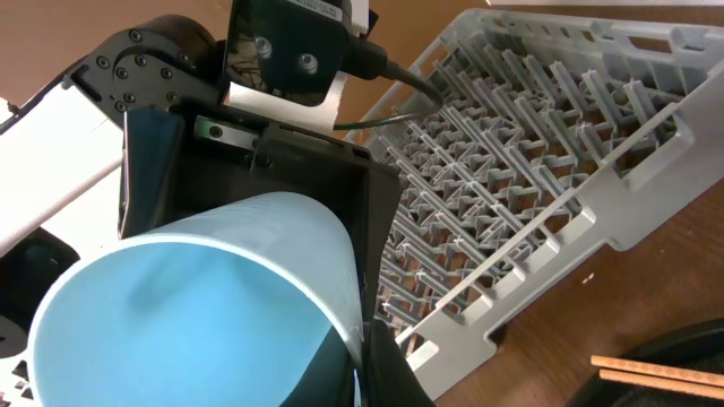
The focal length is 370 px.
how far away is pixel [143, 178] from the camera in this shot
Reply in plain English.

That's 5.0 in.

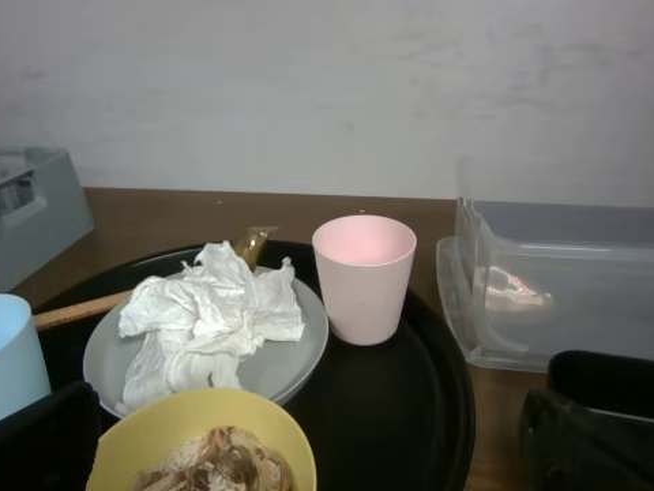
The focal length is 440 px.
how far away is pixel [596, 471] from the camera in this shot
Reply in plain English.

That's 2.8 in.

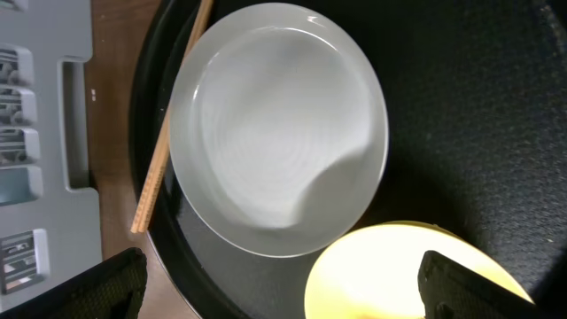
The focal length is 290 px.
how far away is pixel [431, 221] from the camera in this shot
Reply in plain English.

That's 7.4 in.

